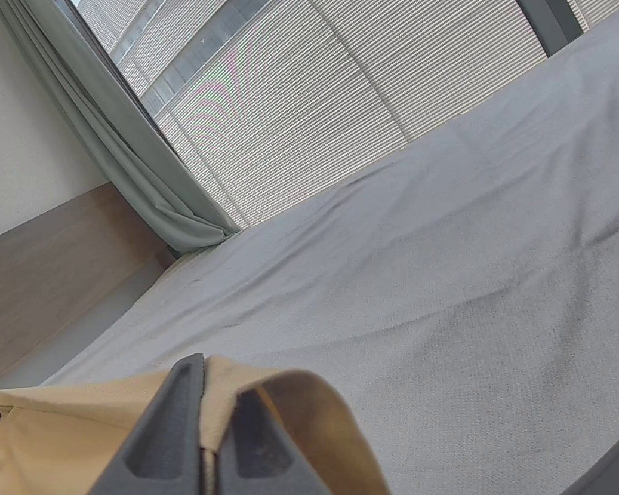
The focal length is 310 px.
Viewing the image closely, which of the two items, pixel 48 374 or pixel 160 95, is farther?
pixel 160 95

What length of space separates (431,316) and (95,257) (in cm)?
112.3

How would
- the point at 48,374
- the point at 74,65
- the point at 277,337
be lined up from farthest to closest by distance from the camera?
the point at 74,65, the point at 48,374, the point at 277,337

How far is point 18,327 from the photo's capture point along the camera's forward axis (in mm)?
673

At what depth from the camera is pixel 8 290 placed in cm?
67.0

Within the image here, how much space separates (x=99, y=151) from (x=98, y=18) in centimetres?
67.2

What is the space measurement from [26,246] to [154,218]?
1.642ft

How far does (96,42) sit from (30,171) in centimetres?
68.6

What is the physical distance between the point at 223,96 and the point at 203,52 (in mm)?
188

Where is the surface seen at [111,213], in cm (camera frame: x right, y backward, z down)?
(-79.7, -108.4, -12.3)

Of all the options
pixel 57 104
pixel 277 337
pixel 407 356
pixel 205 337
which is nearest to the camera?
pixel 407 356

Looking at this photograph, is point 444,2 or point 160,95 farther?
point 160,95

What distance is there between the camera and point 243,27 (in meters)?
0.878

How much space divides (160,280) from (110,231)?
292 millimetres

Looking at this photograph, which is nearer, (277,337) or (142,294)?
(277,337)

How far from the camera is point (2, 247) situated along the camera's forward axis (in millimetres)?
684

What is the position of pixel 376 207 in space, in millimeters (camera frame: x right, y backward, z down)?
(135, -638, -77)

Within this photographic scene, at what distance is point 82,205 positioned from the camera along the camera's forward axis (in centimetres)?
98.0

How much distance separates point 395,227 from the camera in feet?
1.700

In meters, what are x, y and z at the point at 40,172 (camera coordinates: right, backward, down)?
(-1.035, -0.875, -0.271)

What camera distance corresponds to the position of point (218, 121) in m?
1.063

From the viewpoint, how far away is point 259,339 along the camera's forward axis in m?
0.445

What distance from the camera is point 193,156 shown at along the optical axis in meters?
1.160
